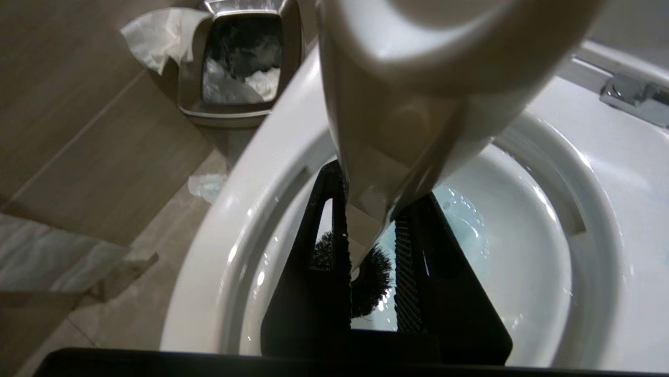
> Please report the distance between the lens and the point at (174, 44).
Roughly 49.5 centimeters from the viewpoint.
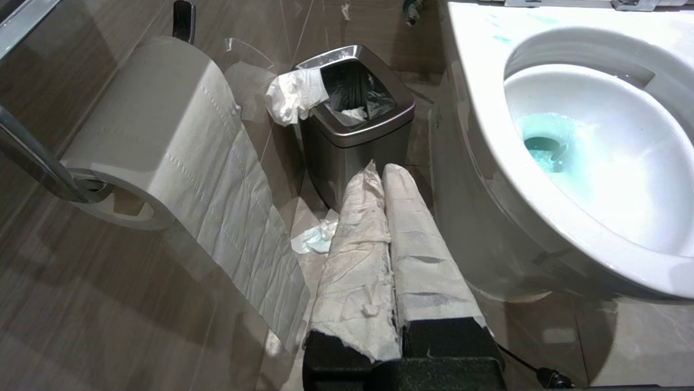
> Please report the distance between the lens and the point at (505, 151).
Roughly 44.0 centimeters from the viewpoint.
